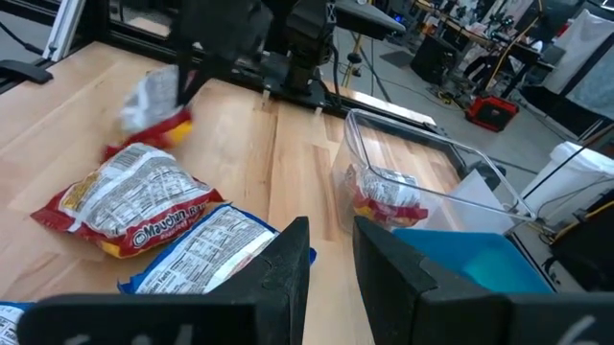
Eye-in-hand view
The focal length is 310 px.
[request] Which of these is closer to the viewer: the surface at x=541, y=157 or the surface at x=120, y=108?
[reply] The surface at x=120, y=108.
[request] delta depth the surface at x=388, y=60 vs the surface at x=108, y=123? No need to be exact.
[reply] 4.2 metres.
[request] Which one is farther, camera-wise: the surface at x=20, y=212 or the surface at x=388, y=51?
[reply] The surface at x=388, y=51.
